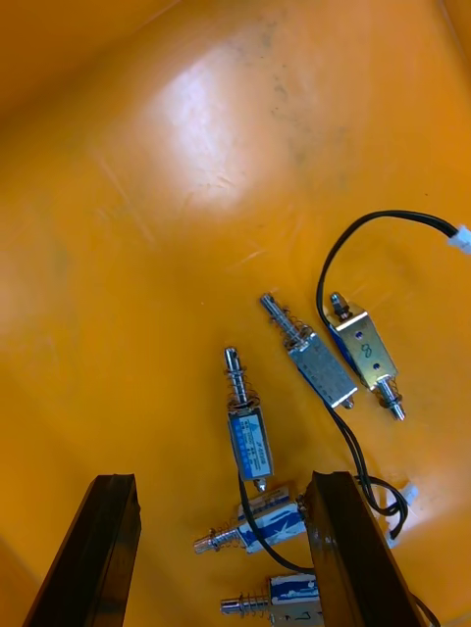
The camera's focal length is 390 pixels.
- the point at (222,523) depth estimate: 17.7 cm
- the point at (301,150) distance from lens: 14.5 cm
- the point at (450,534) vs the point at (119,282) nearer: the point at (119,282)
